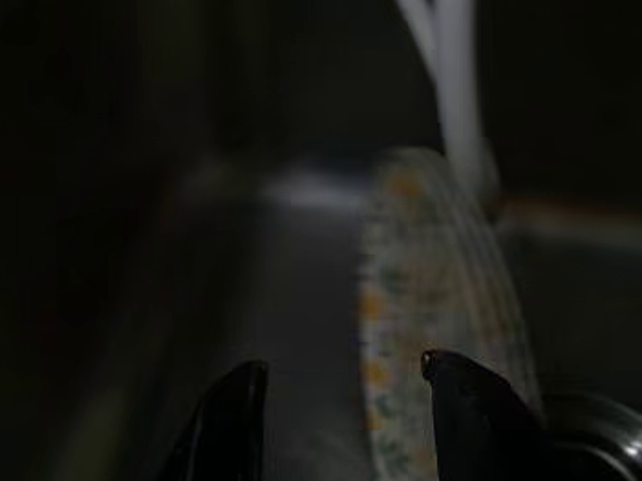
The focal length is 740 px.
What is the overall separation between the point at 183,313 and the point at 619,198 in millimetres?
232

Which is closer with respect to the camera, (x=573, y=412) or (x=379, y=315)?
(x=379, y=315)

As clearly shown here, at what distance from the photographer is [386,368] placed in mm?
259

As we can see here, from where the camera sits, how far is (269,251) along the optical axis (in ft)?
1.310

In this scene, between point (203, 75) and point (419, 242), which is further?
point (203, 75)

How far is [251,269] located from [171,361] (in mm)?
65

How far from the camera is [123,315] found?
36.2cm

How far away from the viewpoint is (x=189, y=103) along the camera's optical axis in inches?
14.79

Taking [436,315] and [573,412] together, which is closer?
[436,315]

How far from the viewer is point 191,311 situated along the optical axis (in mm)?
379

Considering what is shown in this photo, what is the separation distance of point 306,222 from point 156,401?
0.417ft

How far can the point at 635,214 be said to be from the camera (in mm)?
393

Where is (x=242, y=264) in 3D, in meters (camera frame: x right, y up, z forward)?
(-0.042, -0.012, 0.395)

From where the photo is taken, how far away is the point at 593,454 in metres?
0.350

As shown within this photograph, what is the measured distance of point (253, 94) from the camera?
0.385 metres

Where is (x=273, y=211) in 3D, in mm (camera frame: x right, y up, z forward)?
(-27, 17, 413)

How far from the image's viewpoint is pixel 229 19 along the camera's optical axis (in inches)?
13.78

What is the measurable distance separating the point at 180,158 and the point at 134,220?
4.5 cm

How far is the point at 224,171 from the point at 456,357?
12.63 inches

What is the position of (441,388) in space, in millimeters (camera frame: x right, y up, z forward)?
(16, -20, 100)

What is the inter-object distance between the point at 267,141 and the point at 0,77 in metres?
0.169
